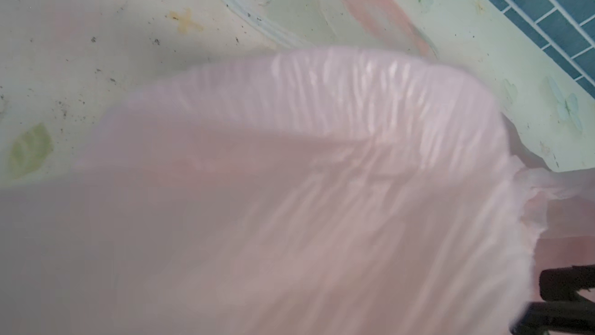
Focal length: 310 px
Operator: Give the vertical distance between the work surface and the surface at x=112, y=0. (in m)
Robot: 0.000 m
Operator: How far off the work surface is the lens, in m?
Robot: 0.212 m
